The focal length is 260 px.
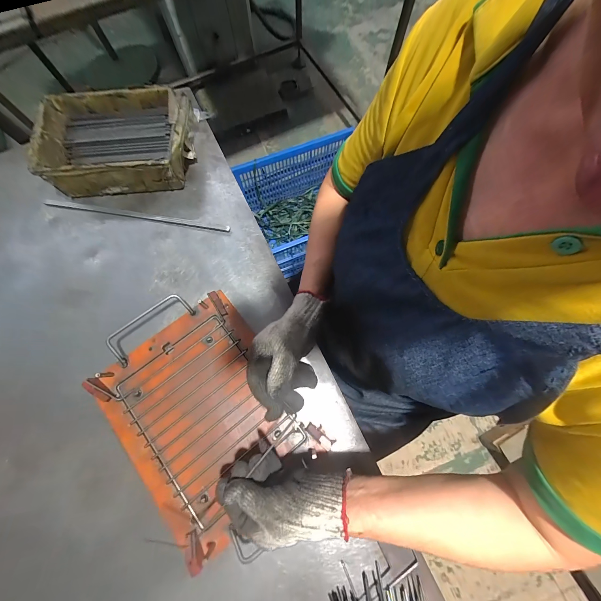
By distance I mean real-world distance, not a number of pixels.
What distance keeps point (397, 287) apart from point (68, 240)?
1.933 ft

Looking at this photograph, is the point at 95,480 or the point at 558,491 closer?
the point at 558,491

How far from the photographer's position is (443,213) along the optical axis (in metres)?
0.21

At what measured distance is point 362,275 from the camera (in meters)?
0.30

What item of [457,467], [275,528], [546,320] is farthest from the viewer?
[457,467]

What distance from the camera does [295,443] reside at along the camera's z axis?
0.40 metres

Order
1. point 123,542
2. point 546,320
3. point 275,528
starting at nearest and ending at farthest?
point 546,320 → point 275,528 → point 123,542

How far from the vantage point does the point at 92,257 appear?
479 millimetres

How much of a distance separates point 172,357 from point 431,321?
15.00 inches

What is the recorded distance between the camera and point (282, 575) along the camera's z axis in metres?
0.36

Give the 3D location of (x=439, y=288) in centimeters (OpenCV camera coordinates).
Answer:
(12.0, -1.0, 22.6)

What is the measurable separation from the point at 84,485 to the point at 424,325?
1.699ft

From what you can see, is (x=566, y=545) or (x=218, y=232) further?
(x=218, y=232)

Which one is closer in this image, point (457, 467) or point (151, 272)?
point (151, 272)

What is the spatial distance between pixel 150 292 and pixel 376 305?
390 mm

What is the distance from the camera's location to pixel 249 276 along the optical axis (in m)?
0.48

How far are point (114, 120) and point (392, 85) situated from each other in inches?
21.99

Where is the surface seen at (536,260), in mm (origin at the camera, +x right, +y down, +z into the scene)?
(147, -25, 164)

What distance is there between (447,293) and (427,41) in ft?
0.68

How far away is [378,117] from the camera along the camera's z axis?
0.28 meters

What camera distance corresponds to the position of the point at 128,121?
53.1cm

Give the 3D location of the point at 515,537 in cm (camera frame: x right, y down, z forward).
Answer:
(19.8, 21.8, 24.1)

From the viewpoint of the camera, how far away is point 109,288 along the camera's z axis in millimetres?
458
